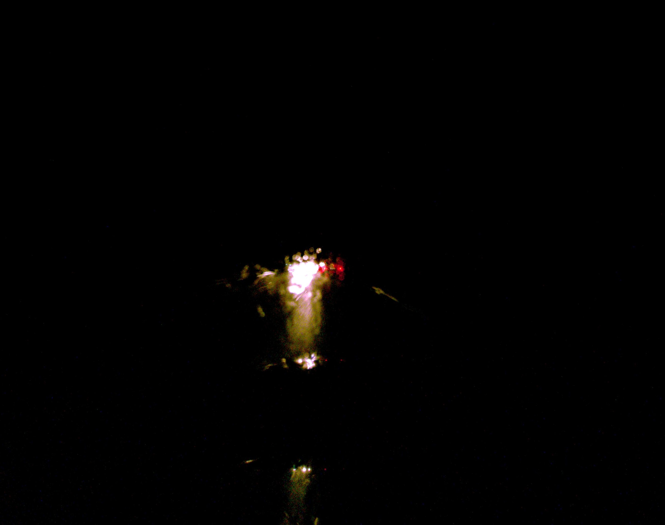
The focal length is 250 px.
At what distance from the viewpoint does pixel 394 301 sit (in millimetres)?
9152

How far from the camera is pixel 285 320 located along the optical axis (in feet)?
21.6

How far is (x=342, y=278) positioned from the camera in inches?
914

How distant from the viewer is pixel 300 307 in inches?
328

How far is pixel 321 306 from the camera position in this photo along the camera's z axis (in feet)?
27.8

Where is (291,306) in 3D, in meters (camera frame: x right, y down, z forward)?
(-1.60, 1.56, 8.69)

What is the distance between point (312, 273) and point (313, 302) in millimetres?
23528

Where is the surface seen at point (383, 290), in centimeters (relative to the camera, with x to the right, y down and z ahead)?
(225, 140, 1216)

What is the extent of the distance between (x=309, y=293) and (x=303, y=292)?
421 mm

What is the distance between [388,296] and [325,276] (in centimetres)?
1381

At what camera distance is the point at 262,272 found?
132ft

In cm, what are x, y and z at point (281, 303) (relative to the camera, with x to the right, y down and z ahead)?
(-209, 158, 936)

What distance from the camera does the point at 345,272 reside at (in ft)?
77.1

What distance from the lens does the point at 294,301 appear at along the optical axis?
9.88 m

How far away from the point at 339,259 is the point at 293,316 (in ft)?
54.5

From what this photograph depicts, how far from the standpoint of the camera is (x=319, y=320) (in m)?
6.62
